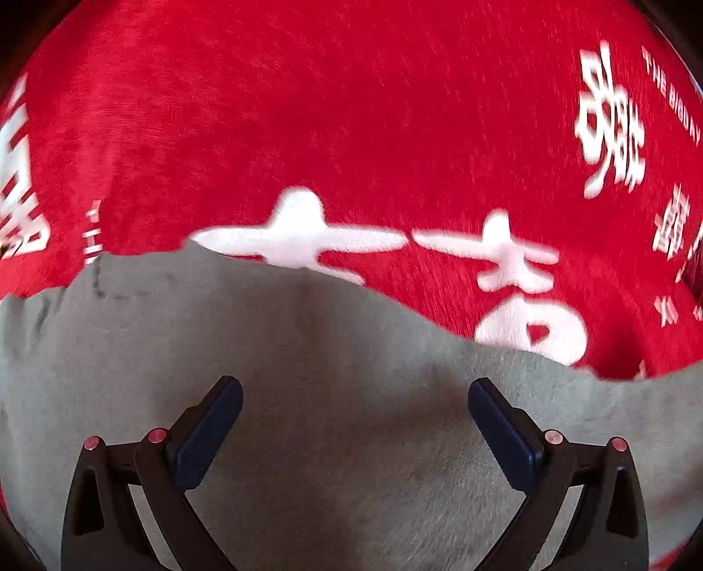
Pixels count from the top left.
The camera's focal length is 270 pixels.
Input: Any idea how far pixel [211, 335] is from the red blanket at pixel [352, 132]? (in inches)
Output: 7.1
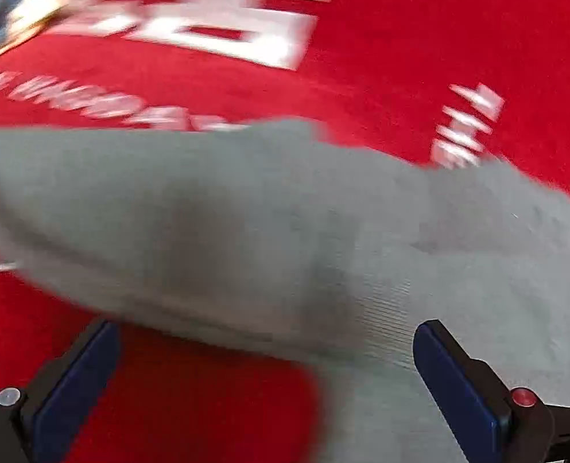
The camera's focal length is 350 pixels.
Input: Any idea how far pixel [458, 167] is from pixel [155, 346]? (in inches)
Output: 10.9
